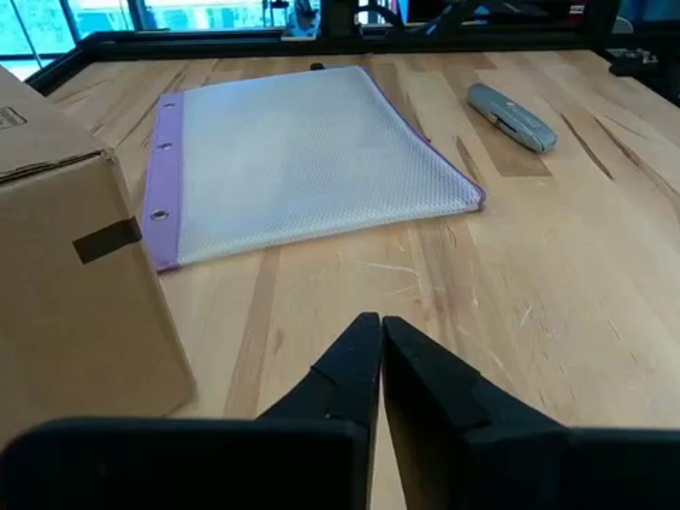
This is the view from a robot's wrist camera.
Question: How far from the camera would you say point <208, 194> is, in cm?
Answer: ~36.6 cm

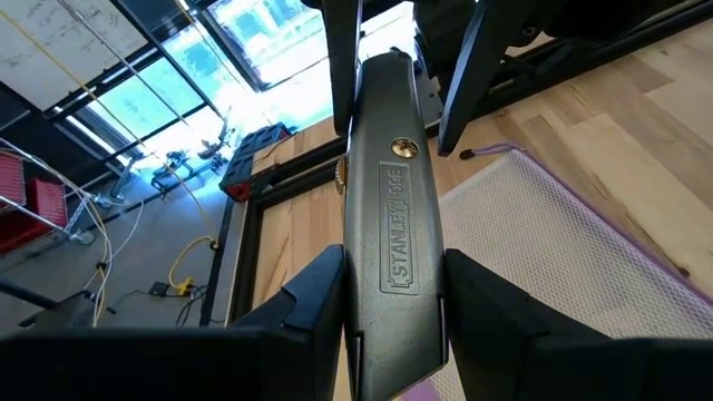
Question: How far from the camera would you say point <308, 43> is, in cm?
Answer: ~306.4 cm

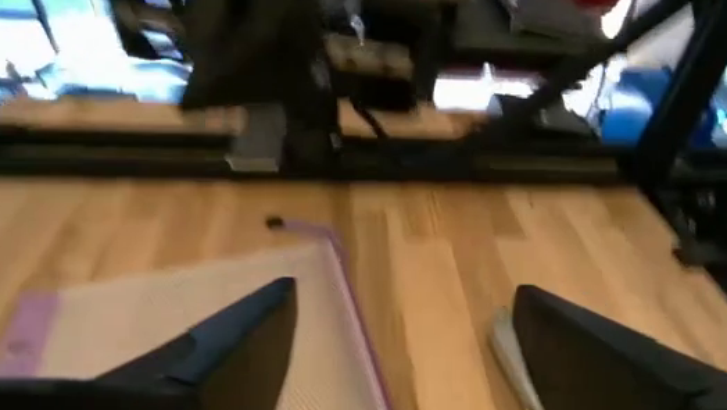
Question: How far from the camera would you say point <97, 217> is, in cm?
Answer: ~40.2 cm

